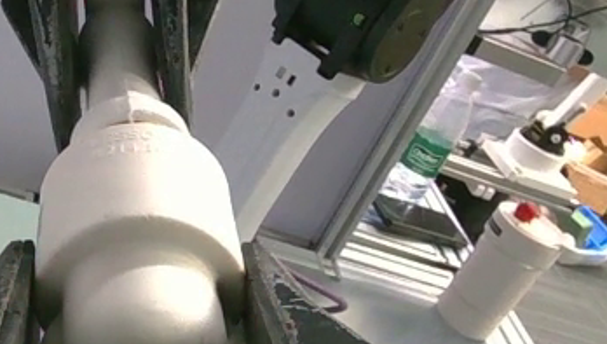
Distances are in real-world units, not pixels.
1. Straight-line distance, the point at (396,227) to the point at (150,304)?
approx. 107.3 centimeters
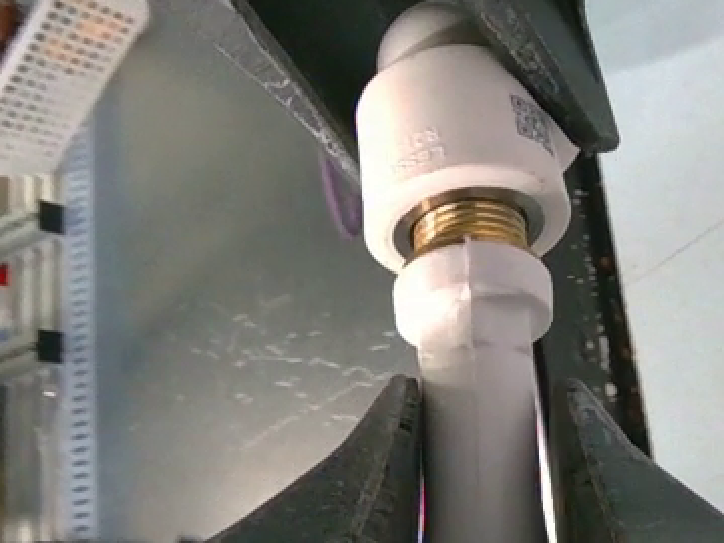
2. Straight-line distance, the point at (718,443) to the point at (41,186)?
approx. 69.2 centimeters
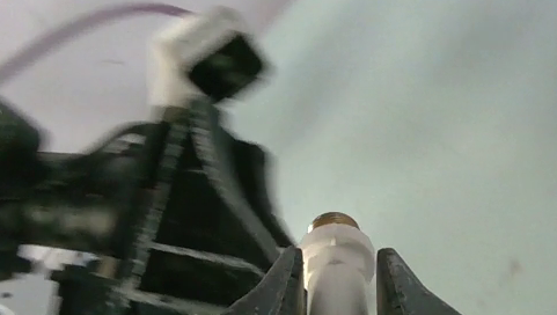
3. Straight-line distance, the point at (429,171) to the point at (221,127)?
approx. 27.3 centimeters
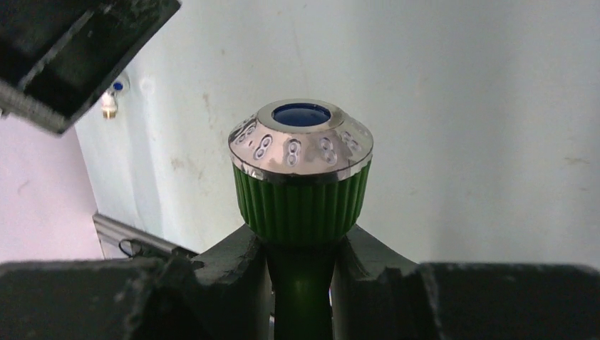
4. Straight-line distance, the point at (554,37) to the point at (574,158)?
approx. 8.6 centimeters
